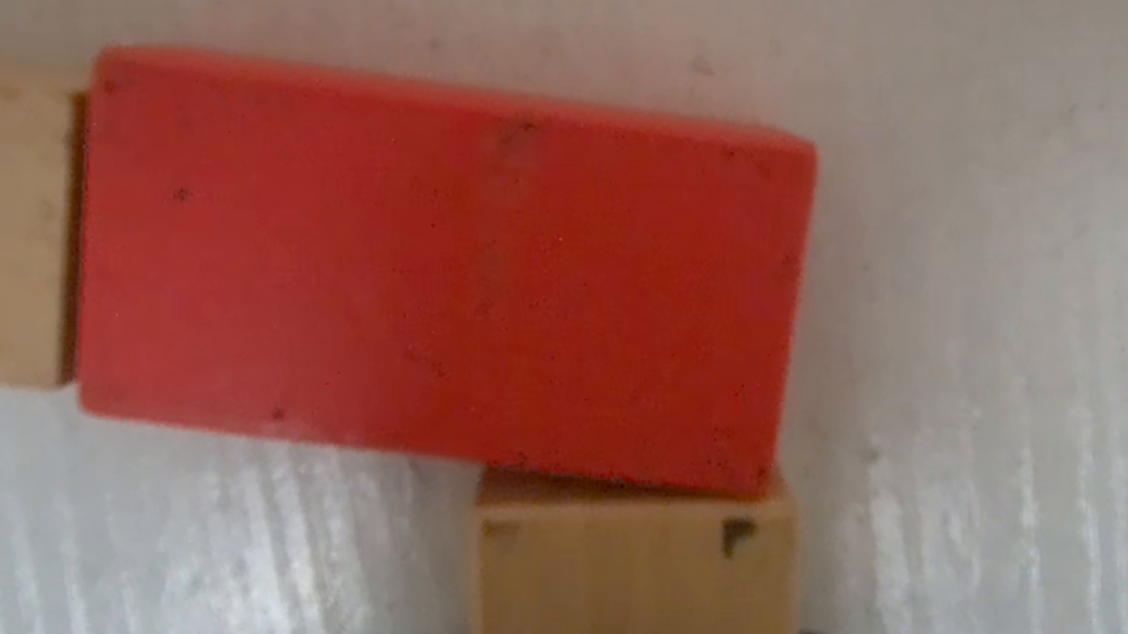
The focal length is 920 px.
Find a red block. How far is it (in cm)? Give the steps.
Pixel: (379, 263)
Edges: (82, 224), (792, 318)
Size in the image = √((792 − 82)² + (318 − 224)²) = 716 px
True size ≈ 6.2 cm
Depth = focal length × true size ÷ size in the image = 920 × 6.2 ÷ 716 = 8.0 cm
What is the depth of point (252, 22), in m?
0.090
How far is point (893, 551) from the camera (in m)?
0.100
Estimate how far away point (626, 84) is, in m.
0.092
